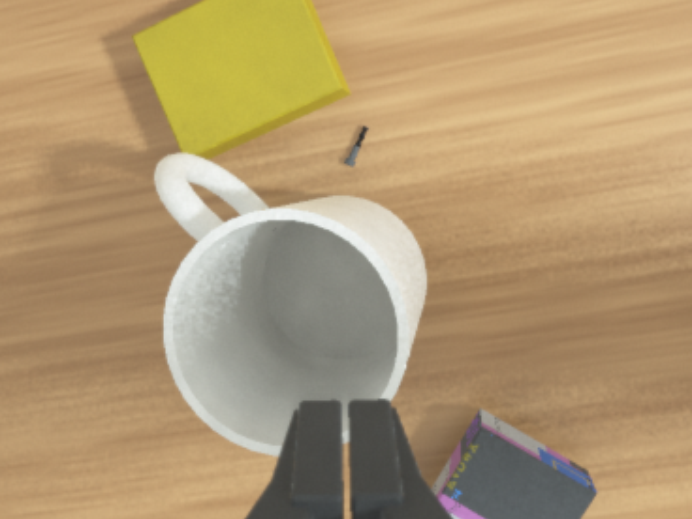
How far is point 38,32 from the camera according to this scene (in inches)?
13.42

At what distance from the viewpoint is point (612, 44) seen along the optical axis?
30.7 centimetres

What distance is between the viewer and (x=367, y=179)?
32.7 centimetres

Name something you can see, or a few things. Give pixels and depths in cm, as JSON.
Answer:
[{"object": "block", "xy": [241, 62], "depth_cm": 30.2}, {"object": "mug", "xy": [284, 303], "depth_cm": 33.4}, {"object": "bolt", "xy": [356, 149], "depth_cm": 32.3}, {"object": "box", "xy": [501, 516], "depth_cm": 31.0}]

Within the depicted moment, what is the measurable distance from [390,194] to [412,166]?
0.049ft

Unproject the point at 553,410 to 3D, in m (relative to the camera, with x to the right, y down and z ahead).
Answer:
(0.087, 0.063, 0.327)

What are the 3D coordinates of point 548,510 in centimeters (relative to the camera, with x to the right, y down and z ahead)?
(7.9, 9.8, 30.7)

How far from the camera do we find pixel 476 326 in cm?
32.7

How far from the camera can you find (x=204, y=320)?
0.258 m

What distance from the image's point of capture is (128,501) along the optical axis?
36.0 centimetres

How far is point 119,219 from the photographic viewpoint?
34.5cm

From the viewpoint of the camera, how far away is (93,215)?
13.66 inches
